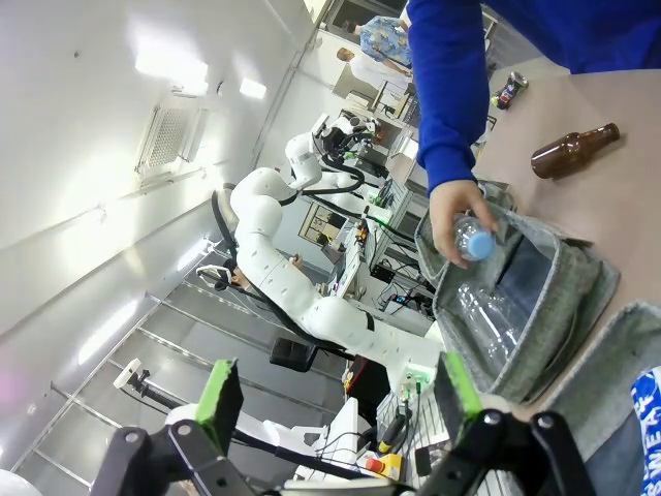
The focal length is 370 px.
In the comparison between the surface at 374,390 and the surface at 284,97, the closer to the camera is the surface at 374,390.
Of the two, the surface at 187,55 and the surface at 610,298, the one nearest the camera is the surface at 610,298.
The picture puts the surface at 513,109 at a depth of 0.85 m.
